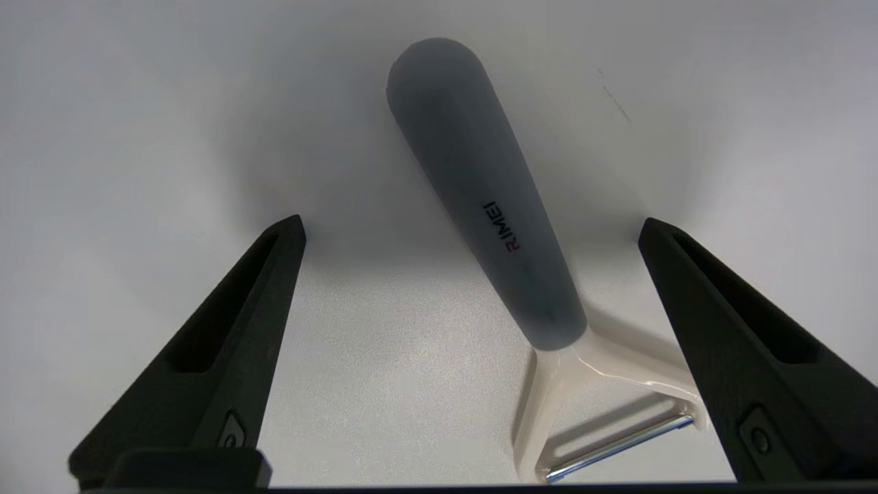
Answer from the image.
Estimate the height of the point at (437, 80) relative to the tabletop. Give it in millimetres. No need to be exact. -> 20
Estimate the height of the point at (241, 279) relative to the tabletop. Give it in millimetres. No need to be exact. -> 34
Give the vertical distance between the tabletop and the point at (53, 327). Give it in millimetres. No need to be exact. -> 0
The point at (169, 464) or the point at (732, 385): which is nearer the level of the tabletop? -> point at (732, 385)
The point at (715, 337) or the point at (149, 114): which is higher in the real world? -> point at (715, 337)
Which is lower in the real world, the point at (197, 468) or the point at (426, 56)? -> point at (426, 56)
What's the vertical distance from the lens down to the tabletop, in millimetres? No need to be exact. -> 122
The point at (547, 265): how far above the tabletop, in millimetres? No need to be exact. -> 18
